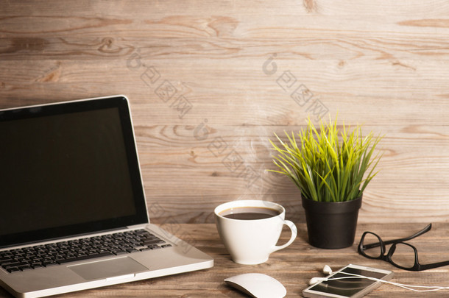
The longest visible dimension of the black coffee @ column 249, row 213 is 8.7 centimeters.
A grasp on the black plant pot @ column 331, row 222 requires a jaw opening of about 7.2 centimeters.
Measured across, the potted plant @ column 329, row 177 comes to 15.6 centimeters.
The real-world width of the white coffee cup @ column 252, row 231 is close to 11.0 centimeters.
The distance separating the black coffee @ column 249, row 213 and the white coffee cup @ column 252, row 231 is roughly 6.9 centimeters.
